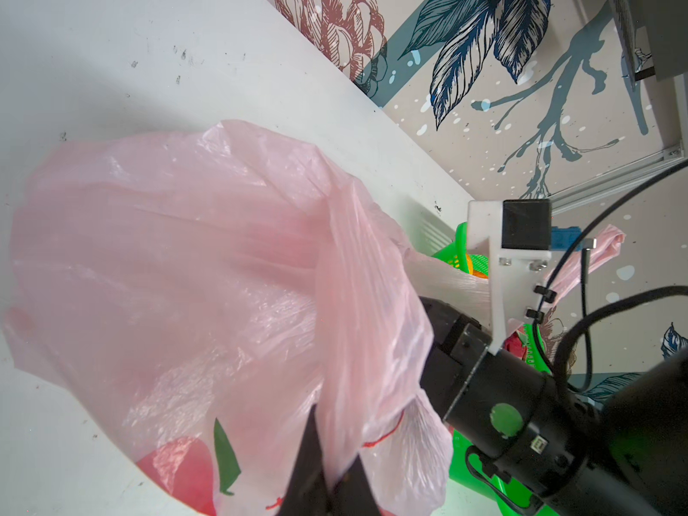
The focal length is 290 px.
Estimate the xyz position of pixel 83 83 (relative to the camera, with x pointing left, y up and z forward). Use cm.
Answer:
(22.5, 14.1, 23.1)

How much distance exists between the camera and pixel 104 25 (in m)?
0.258

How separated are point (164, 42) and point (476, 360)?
0.402m

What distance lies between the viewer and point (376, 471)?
12.9 centimetres

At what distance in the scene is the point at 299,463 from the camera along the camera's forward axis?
69 millimetres

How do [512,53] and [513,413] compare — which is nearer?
[513,413]

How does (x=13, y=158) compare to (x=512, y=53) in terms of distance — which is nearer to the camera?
(x=13, y=158)

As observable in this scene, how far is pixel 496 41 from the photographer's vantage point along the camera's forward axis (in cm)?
53.4

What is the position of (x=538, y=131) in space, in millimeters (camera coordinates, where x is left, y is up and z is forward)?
(-447, 273, 696)

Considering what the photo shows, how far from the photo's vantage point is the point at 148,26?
29.0 cm

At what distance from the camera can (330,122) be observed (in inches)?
18.67

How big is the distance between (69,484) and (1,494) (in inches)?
1.16

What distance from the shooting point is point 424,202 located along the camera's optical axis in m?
0.633

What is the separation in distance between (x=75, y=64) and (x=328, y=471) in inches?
13.63

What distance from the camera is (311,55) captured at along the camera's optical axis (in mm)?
494

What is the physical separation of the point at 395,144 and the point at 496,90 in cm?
22.7

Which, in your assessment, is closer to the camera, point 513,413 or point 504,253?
point 513,413
